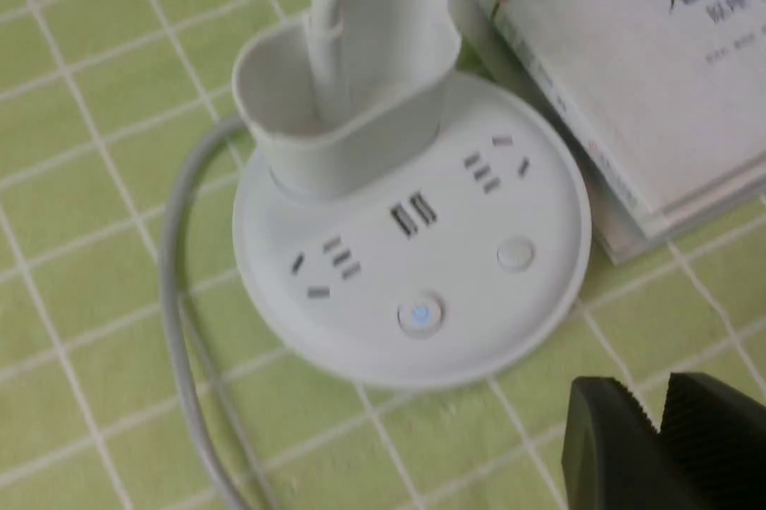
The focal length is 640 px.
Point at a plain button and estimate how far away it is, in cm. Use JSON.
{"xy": [515, 253], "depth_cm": 23.3}
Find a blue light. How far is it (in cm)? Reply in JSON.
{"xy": [422, 315], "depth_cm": 22.6}
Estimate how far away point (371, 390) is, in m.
0.25
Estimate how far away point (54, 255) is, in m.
0.26
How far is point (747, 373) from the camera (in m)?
0.26
